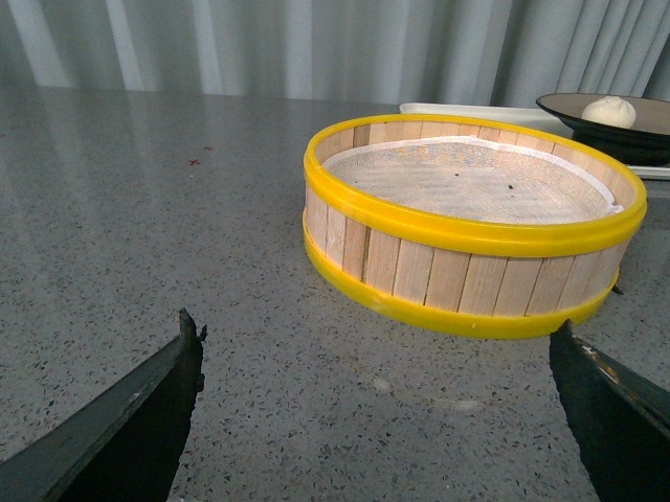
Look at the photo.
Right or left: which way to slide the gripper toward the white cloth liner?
Easy: right.
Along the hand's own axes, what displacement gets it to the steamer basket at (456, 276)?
The gripper should go 0.051 meters right, 0.041 meters down and 0.095 meters forward.
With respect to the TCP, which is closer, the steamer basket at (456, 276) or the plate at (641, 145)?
My pick is the steamer basket.
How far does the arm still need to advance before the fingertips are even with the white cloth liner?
0.260 meters along the approach axis.
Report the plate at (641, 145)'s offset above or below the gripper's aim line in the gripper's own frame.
In the gripper's own frame, the vertical correction needed to align with the plate at (641, 145) is 0.038 meters down.
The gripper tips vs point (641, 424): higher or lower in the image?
The gripper tips are higher in the image.
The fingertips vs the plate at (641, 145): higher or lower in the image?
The fingertips are lower in the image.
